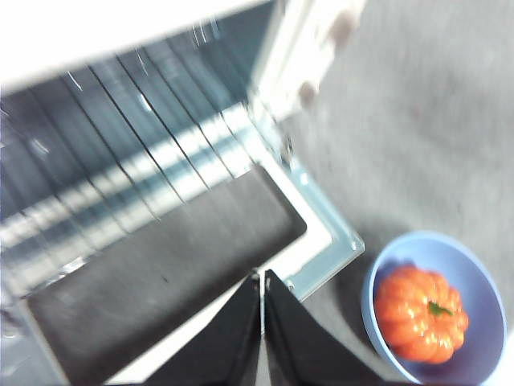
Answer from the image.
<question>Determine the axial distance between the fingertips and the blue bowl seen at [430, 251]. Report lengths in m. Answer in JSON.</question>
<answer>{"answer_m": 0.219}</answer>
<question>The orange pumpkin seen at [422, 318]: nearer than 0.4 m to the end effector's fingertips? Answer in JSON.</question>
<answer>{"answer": true}</answer>
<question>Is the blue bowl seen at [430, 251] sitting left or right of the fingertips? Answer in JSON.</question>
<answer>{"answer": "right"}</answer>
